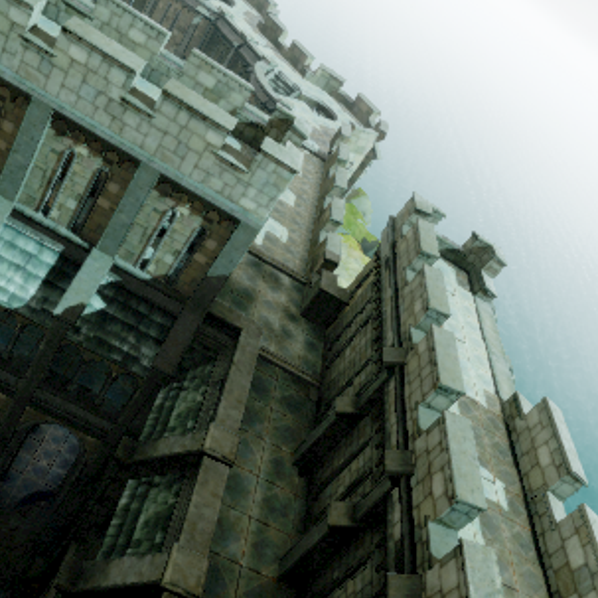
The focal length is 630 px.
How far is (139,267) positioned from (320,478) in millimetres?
8310

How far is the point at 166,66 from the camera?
19.1 m

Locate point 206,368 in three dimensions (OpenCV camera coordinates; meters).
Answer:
(-2.89, 2.07, 19.97)

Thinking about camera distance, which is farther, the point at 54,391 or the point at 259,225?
the point at 54,391

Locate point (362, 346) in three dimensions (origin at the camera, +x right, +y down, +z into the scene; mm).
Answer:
(1984, 1399, 19814)

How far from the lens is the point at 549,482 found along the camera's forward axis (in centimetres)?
1441

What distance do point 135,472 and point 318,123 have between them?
2959 centimetres

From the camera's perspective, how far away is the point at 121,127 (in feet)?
55.0

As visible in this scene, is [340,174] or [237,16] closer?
[340,174]

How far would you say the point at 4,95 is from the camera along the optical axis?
16826 millimetres

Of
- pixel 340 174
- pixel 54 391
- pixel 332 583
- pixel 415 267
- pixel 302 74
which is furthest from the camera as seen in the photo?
pixel 302 74

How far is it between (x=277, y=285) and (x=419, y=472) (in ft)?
41.7

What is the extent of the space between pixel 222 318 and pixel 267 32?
118 ft

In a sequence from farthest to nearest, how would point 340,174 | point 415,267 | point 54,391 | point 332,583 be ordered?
point 340,174, point 54,391, point 415,267, point 332,583

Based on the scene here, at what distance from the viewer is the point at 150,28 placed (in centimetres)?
1854

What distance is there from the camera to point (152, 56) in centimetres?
1902

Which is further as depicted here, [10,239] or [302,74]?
[302,74]

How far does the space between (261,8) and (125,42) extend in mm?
38578

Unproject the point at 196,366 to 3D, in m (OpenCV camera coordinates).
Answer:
(-3.25, 2.04, 20.29)

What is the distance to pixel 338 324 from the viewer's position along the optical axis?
75.6 ft

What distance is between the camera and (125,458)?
16.5 m

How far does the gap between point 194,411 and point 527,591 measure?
974 cm

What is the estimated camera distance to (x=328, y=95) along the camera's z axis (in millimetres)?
46975
